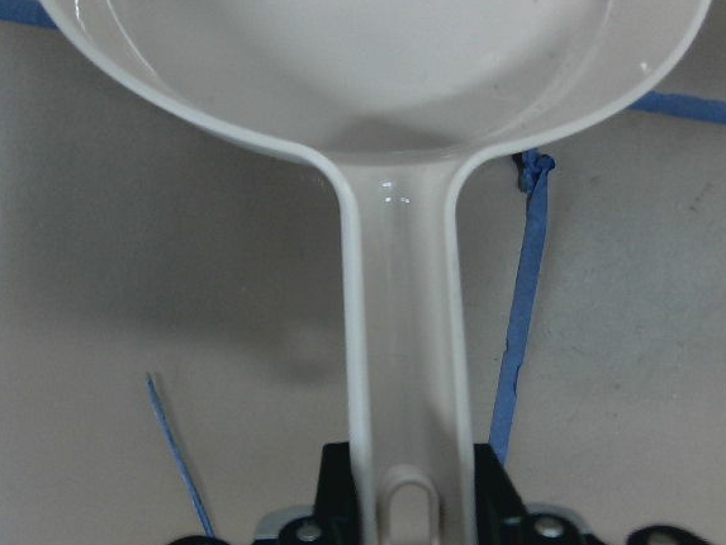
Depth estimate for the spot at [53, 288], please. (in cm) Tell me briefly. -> Along the camera's viewing axis, the spot at [53, 288] is 25 centimetres out.
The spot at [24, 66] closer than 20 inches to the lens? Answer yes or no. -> Yes.
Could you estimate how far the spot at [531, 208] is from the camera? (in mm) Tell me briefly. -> From the lens, the spot at [531, 208] is about 262 millimetres away.
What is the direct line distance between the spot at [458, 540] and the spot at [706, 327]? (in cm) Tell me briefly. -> The spot at [458, 540] and the spot at [706, 327] are 20 centimetres apart.
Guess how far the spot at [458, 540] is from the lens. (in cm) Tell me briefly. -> Seen from the camera, the spot at [458, 540] lies at a depth of 14 centimetres.
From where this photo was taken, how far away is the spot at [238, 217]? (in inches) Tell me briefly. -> The spot at [238, 217] appears at a camera distance of 10 inches.
